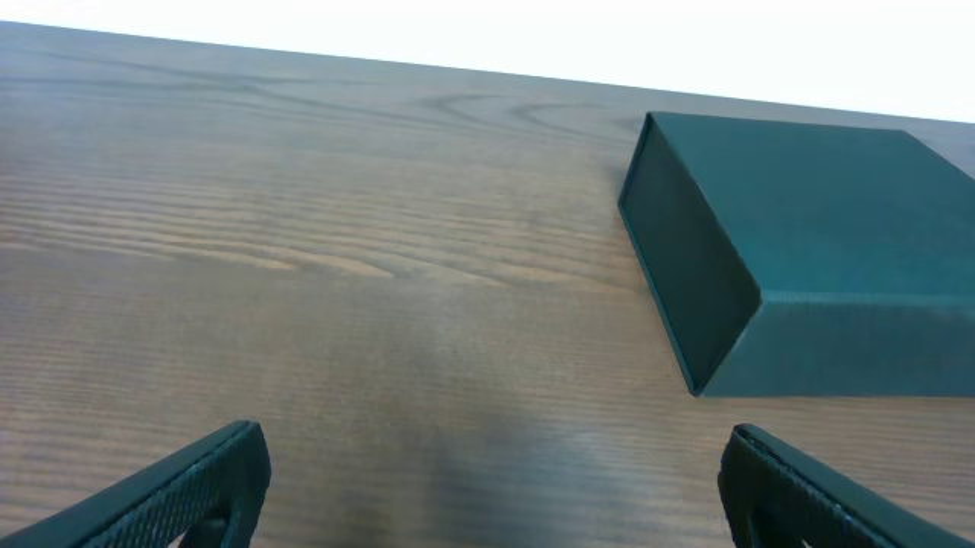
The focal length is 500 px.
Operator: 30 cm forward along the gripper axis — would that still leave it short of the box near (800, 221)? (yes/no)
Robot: No
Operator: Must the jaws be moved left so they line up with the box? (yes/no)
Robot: No
